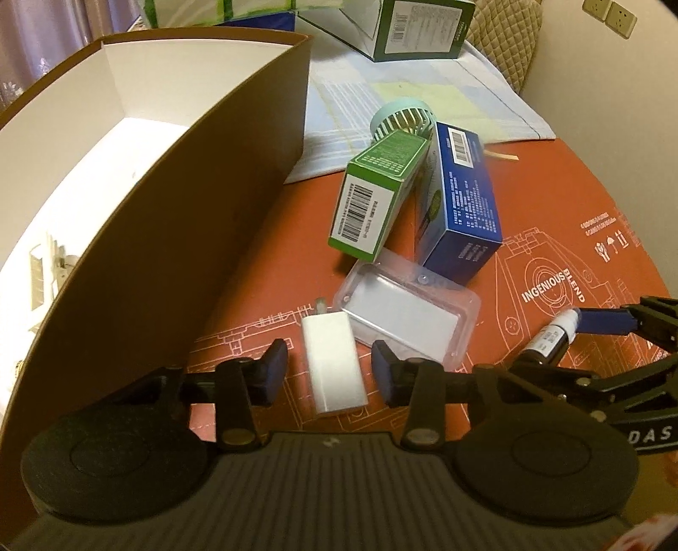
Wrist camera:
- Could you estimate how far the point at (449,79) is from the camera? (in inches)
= 15.9
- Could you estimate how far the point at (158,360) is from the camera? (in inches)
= 5.7
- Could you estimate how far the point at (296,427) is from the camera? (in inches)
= 6.6
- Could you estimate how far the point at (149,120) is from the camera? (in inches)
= 11.4
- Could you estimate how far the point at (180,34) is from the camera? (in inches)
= 7.6
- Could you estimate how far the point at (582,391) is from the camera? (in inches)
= 3.9
